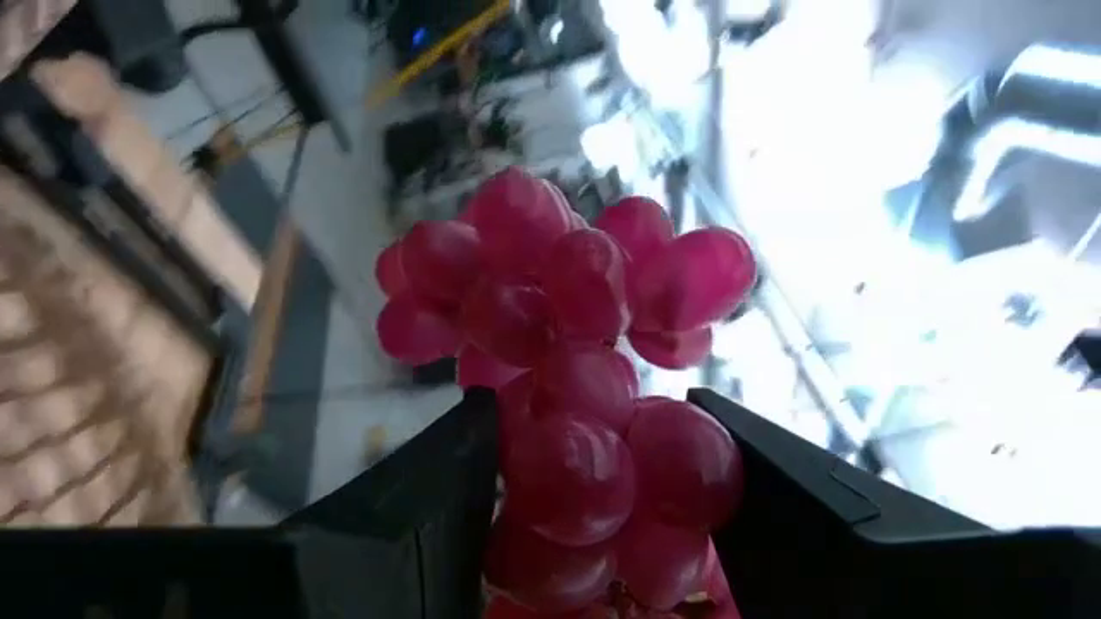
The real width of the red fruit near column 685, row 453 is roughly 1.6 centimetres.
